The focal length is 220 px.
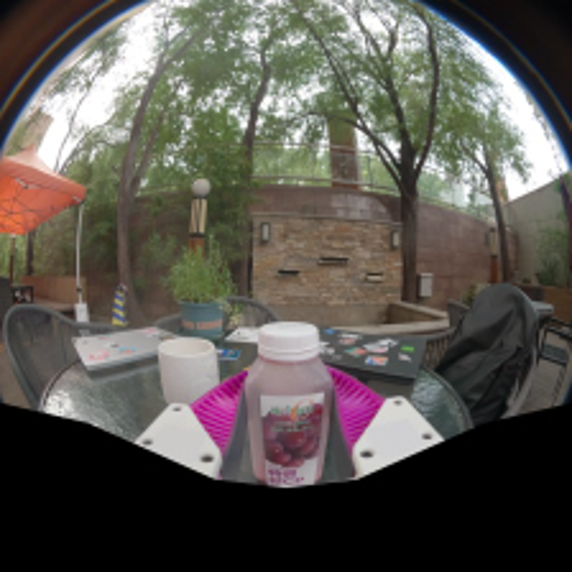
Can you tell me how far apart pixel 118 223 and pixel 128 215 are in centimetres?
19.7

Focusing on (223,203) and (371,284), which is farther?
(371,284)

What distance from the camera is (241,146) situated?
2.63m

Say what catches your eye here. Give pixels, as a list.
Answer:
- glass patio table (116, 397)

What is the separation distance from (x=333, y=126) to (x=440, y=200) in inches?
94.29

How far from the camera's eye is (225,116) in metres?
2.55

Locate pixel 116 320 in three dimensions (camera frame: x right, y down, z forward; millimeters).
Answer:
(-2347, 490, 2350)

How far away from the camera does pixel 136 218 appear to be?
8.391ft

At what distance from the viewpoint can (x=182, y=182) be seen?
2.58 m

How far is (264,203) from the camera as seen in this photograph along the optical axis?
9.892ft

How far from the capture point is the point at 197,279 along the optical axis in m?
0.59

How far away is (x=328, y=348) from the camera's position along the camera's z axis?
20.14 inches

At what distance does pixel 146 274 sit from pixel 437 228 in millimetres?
4859

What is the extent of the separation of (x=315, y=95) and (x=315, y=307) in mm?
3626

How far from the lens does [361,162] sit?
10.232ft

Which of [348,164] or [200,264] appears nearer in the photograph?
[200,264]

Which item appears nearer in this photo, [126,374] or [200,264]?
[126,374]

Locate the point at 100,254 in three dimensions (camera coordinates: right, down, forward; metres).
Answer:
(-2.876, -0.472, 2.486)
